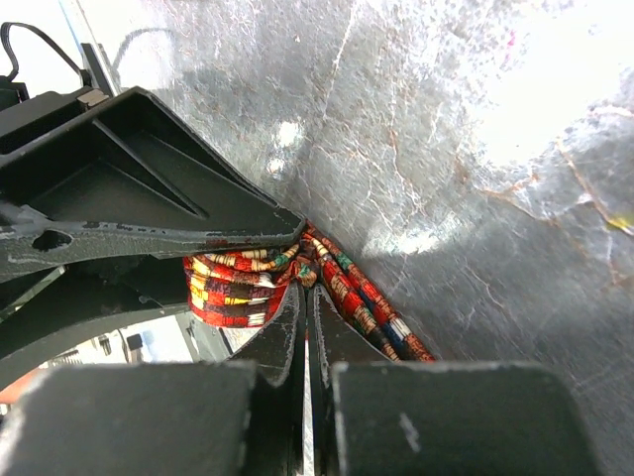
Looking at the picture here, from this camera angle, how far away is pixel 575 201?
0.240 feet

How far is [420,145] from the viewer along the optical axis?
100 millimetres

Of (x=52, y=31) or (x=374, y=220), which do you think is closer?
(x=374, y=220)

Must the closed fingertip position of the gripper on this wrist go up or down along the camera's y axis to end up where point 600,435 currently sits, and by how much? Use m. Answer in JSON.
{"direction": "down", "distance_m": 0.020}

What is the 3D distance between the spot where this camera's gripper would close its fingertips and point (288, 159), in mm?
53

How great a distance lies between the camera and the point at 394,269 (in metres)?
0.119

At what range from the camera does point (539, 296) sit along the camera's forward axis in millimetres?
83

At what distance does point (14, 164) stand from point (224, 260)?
6.7 cm

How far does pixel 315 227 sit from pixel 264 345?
2.73 inches

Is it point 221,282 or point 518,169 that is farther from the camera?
point 221,282

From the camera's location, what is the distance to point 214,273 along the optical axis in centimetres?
13.6

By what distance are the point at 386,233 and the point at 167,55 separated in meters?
0.201

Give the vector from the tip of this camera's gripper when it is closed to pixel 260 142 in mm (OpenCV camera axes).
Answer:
(-22, -63, 20)

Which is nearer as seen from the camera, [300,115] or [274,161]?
[300,115]

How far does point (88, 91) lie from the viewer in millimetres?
145

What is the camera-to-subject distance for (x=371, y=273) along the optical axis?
0.129 m

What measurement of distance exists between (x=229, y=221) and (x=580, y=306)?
0.103 m

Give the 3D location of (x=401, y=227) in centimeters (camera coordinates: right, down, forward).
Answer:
(2.5, -0.3, 11.2)

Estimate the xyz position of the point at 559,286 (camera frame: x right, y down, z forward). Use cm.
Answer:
(5.0, 1.0, 7.9)

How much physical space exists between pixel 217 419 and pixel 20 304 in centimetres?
15.7

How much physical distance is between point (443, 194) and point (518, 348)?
41 millimetres

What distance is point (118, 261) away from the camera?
165 mm

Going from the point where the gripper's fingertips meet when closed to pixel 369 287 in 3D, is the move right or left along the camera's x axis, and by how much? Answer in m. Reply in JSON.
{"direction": "right", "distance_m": 0.020}

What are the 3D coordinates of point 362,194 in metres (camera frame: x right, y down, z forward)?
(0.015, -0.014, 0.123)

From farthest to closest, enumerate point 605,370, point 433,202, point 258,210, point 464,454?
point 258,210 > point 433,202 > point 605,370 > point 464,454

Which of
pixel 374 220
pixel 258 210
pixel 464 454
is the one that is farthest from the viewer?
pixel 258 210

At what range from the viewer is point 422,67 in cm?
9.3
